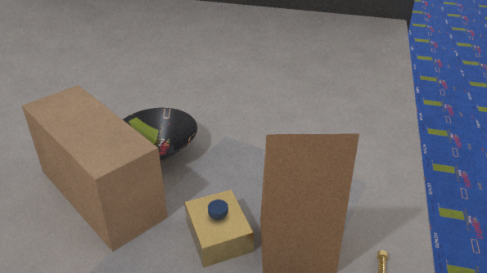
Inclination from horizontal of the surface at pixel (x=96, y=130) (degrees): 0
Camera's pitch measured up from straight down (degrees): 53
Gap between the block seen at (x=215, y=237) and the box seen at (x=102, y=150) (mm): 25
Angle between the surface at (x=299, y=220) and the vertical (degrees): 0
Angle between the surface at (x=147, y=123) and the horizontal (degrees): 46
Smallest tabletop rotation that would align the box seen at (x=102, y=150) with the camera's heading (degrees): 43
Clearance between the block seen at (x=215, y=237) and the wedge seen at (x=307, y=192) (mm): 10
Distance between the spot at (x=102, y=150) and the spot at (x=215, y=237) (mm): 163
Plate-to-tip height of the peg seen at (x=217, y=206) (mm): 8
